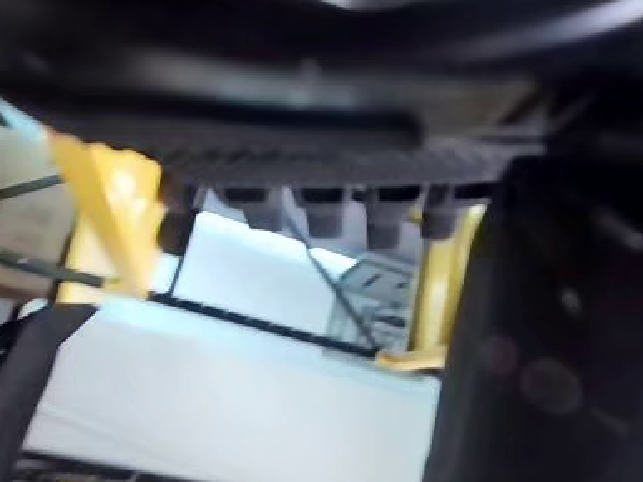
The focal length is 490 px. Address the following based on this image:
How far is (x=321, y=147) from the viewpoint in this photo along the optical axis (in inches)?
2.36

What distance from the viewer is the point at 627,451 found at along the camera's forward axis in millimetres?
44

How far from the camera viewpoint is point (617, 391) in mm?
45

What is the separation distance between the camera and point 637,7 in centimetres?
4.2

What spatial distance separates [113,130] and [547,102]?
0.046m

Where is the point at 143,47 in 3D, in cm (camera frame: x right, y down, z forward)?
(-1.6, -1.8, 4.9)

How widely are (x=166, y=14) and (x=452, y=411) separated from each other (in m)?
0.053

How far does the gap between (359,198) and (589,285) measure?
6.2 centimetres

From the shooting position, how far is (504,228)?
0.180 feet

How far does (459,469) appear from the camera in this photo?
5.7 centimetres

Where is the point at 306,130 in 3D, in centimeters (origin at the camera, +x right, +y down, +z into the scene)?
(-0.2, -1.2, 5.6)

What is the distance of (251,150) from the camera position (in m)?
0.063

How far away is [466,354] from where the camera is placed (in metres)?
0.058

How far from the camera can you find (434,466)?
0.063 m

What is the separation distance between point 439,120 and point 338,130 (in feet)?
0.035

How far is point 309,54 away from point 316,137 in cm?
1.1

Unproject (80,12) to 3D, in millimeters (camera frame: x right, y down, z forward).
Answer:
(-22, -20, 49)
